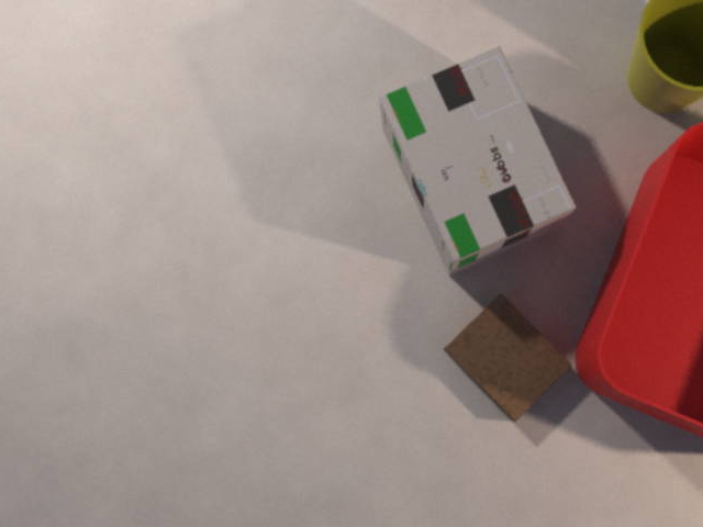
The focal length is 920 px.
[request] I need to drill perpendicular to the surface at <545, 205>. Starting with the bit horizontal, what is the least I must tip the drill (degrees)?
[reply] 90°
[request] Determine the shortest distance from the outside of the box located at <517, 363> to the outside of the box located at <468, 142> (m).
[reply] 0.032 m
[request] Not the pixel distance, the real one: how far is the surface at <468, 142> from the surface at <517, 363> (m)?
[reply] 0.184 m
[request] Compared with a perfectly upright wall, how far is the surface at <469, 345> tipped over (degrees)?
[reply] 90°
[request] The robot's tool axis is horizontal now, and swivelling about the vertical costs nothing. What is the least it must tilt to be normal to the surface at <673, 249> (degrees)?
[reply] 90°
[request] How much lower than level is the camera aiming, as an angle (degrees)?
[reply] 81°
